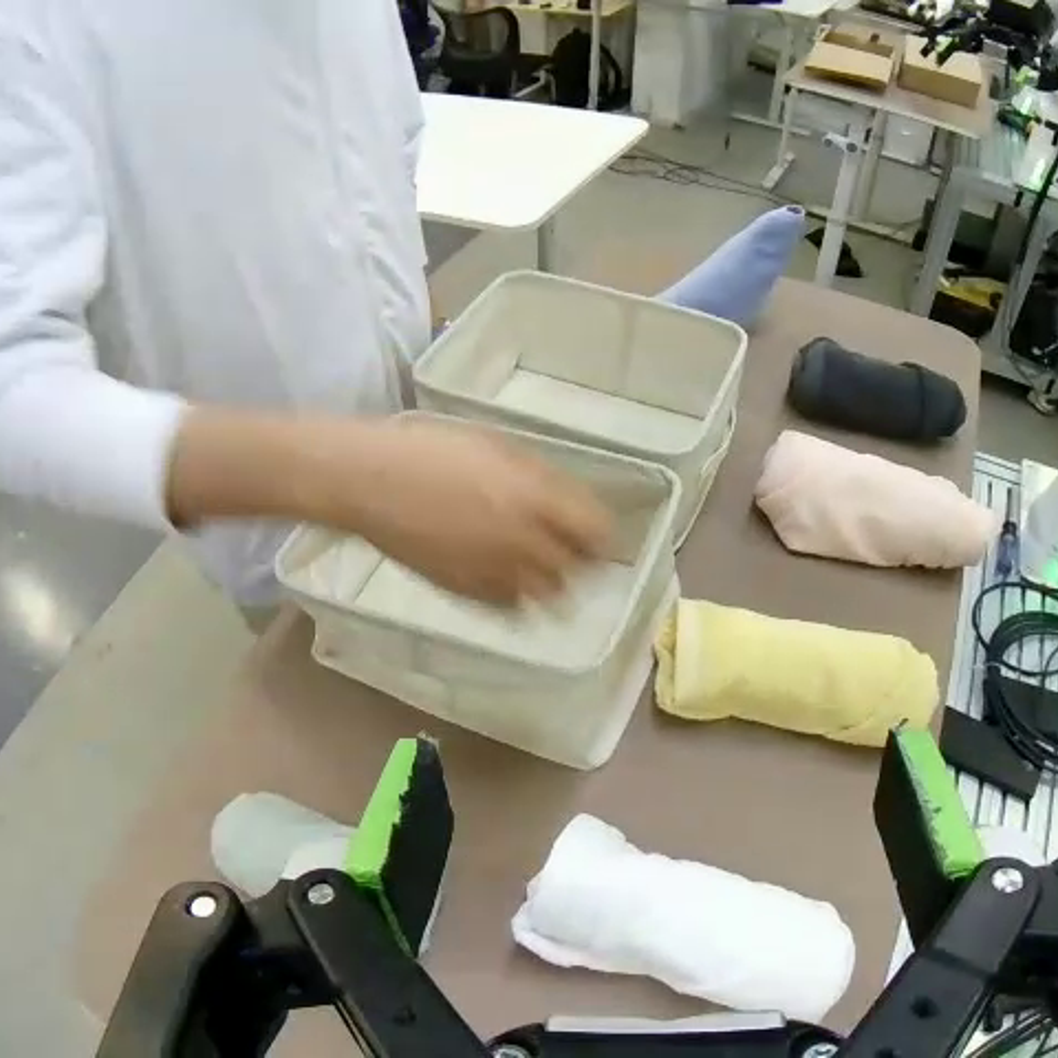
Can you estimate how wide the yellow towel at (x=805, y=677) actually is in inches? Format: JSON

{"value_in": 3.5}

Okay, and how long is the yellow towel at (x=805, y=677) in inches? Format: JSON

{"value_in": 9.3}

